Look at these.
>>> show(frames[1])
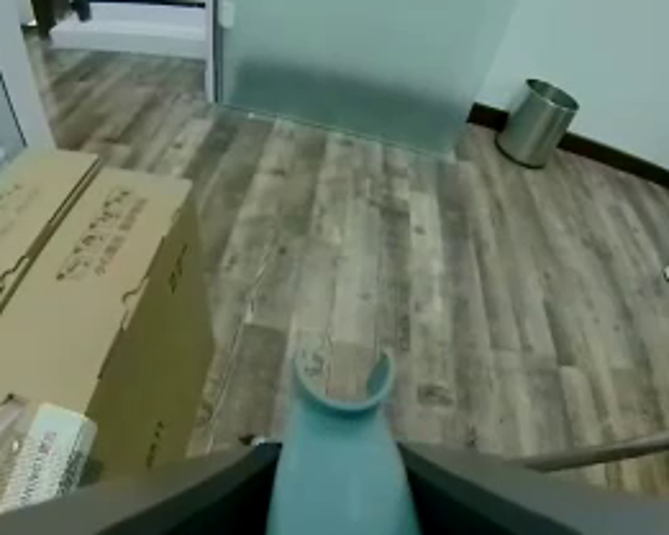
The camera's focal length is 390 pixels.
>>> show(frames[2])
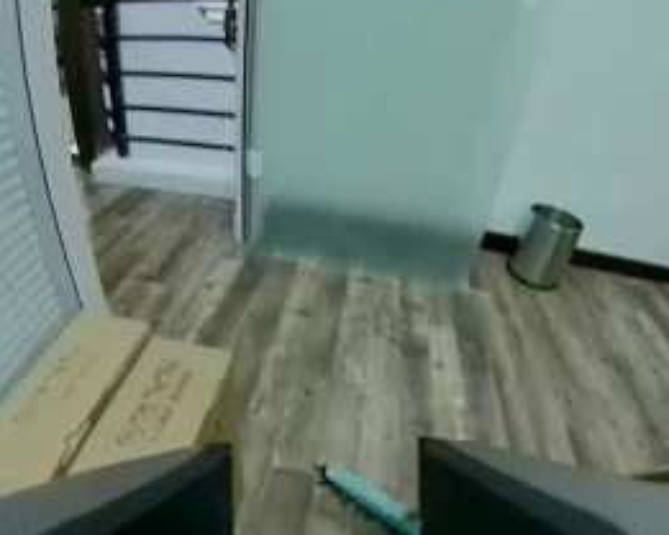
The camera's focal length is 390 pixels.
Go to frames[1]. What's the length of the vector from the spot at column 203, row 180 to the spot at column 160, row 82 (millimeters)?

660 mm

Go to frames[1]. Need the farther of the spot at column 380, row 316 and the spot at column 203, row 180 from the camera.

the spot at column 203, row 180

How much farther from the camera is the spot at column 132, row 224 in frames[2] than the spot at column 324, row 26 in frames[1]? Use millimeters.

473 mm

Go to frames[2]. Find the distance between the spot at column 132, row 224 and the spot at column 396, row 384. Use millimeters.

1276 mm

